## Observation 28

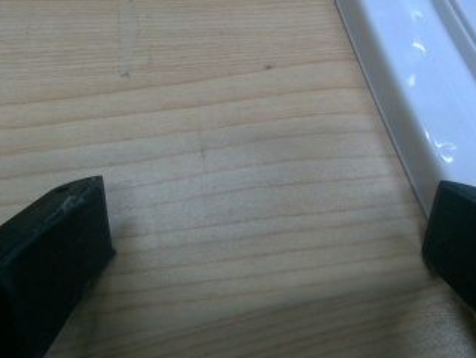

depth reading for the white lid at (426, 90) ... 11.5 centimetres.
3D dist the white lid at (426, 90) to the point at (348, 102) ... 2.7 centimetres.
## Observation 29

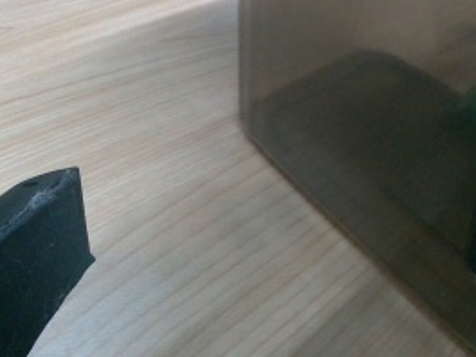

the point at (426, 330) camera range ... 13.8 centimetres.
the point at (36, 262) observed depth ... 7.3 centimetres.
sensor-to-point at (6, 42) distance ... 21.6 centimetres.
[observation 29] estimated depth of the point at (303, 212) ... 16.4 centimetres.
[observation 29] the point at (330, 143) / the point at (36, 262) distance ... 10.4 centimetres.
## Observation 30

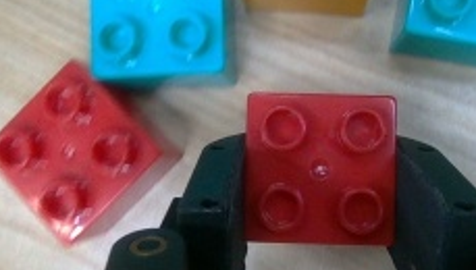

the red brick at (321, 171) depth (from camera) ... 8.7 centimetres.
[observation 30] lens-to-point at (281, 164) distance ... 8.9 centimetres.
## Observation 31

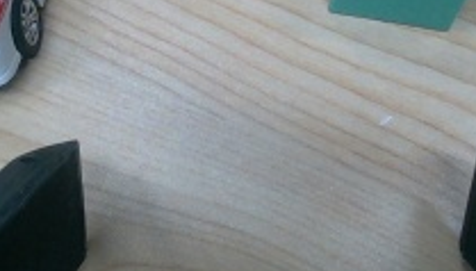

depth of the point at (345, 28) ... 13.1 centimetres.
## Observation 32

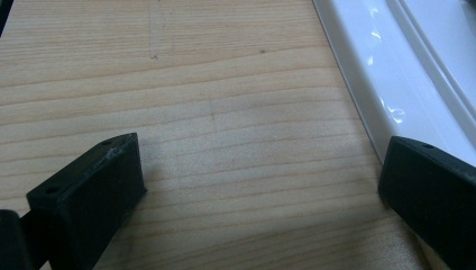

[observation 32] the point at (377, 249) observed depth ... 8.7 centimetres.
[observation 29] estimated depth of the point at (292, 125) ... 15.5 centimetres.
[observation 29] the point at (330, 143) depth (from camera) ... 14.3 centimetres.
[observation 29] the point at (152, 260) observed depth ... 14.2 centimetres.
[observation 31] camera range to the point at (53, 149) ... 8.4 centimetres.
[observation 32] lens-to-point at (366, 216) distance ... 9.2 centimetres.
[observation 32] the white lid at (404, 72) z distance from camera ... 11.3 centimetres.
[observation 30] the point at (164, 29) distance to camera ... 10.6 centimetres.
